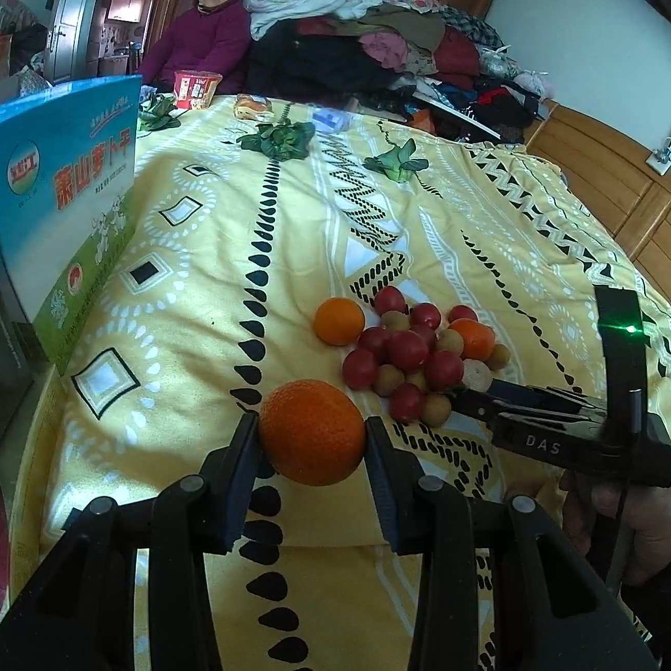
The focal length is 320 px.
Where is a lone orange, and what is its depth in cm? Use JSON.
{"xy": [338, 321], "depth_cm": 22.6}
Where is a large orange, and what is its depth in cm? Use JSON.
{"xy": [312, 432], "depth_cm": 10.0}
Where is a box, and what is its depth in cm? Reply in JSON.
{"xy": [74, 207], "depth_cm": 13.4}
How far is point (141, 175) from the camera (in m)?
0.307
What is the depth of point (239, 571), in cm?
11.5
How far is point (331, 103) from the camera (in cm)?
104.8
